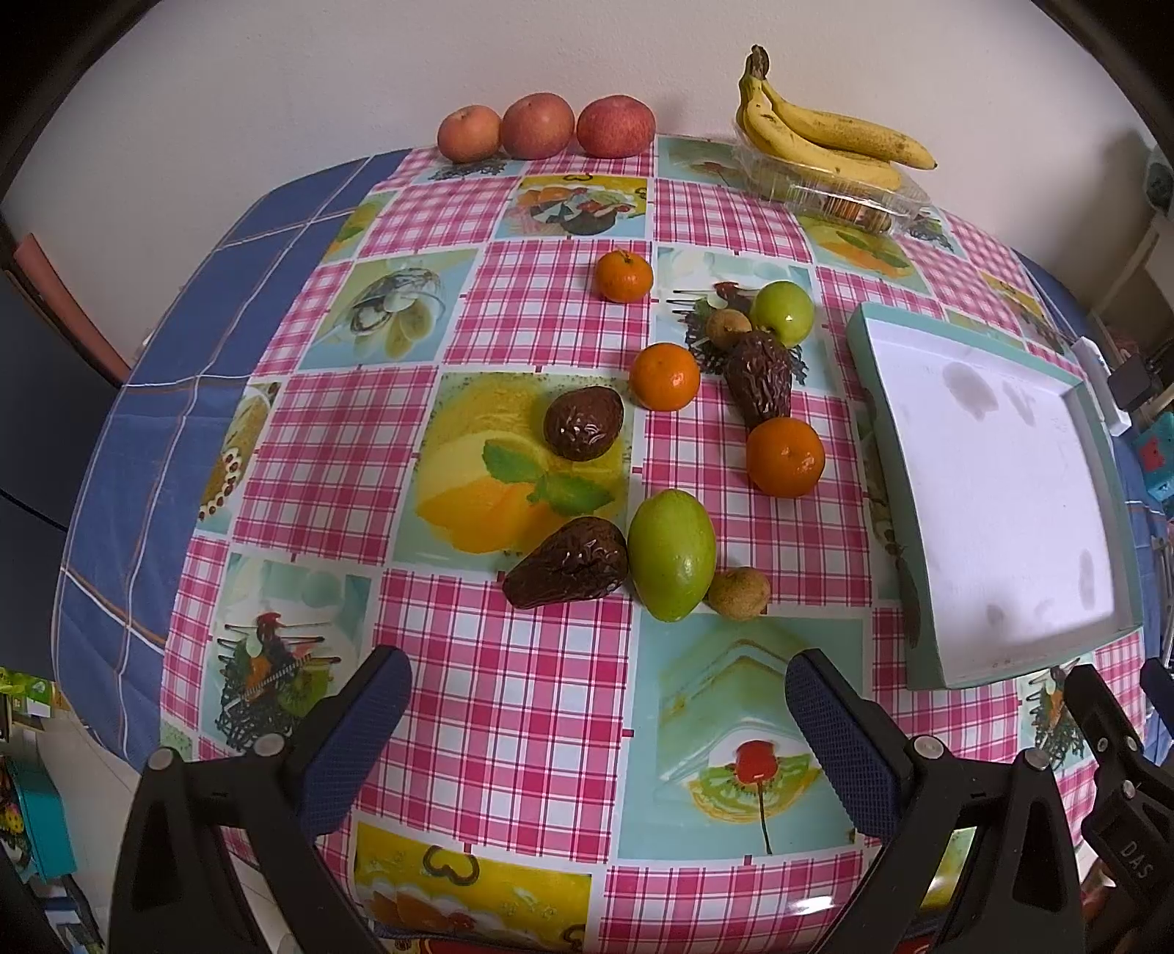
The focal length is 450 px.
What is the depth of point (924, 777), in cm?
5.3
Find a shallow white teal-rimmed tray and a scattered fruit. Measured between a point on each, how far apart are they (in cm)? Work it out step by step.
Shallow white teal-rimmed tray: pixel (955, 402), depth: about 22.9 cm
Scattered fruit: pixel (670, 534), depth: about 17.2 cm
Offset in the image plane: about 23.5 cm
Depth offset = 22.9 - 17.2 = 5.7 cm
Straight-line distance = sqrt(offset in the image plane^2 + depth offset^2) = sqrt(23.5^2 + 5.7^2) = 24.2 cm
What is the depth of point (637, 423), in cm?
22.9
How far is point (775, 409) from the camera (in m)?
0.21
